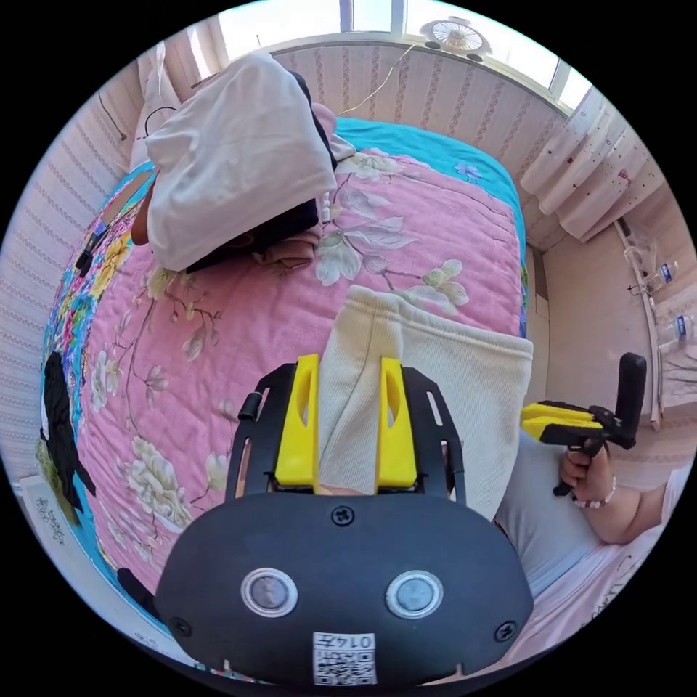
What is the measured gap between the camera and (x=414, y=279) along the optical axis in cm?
28.0

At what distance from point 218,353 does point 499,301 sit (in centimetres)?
44.5

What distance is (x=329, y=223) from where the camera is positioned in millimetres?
302

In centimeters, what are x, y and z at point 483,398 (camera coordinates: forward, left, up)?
(22.1, -16.5, -5.2)

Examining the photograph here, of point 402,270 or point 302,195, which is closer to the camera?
point 302,195

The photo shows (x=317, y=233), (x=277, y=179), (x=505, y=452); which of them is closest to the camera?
(x=277, y=179)

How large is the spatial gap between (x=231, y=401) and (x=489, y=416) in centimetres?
33.5

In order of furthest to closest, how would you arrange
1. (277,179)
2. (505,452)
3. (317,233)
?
(317,233) → (505,452) → (277,179)

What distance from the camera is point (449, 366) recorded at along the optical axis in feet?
0.771

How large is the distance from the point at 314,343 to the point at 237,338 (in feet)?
0.383

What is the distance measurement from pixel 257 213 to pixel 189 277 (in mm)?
216

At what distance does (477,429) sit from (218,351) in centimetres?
36.5

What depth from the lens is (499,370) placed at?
0.724 ft

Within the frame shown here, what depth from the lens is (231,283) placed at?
28.6cm

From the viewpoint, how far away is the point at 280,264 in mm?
291

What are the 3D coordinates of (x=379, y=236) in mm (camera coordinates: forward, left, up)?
(295, -45, 194)

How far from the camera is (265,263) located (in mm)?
293

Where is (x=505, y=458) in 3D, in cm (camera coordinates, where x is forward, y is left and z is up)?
(20.2, -20.0, -13.2)

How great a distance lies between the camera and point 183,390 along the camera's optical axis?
0.829 ft

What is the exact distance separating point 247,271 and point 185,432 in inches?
10.77

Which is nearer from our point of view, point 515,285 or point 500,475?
point 500,475

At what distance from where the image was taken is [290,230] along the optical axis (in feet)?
0.796

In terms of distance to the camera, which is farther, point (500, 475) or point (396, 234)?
point (396, 234)
